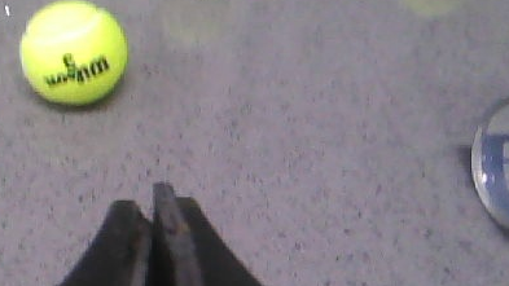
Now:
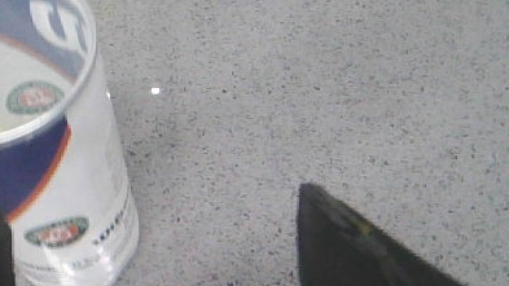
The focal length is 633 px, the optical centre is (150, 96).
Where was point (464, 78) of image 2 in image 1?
out of view
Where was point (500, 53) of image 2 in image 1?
out of view
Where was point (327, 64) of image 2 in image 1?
[430, 105]
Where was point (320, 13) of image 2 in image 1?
[428, 67]
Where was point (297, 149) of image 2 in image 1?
[389, 163]
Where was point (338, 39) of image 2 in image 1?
[444, 90]
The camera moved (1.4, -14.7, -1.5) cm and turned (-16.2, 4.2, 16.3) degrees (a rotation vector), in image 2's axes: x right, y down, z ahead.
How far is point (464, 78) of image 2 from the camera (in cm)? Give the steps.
In image 1: out of view, so can't triangulate
Depth ≈ 43.9 cm
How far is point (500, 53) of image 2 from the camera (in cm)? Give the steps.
In image 1: out of view, so can't triangulate
Depth ≈ 44.8 cm
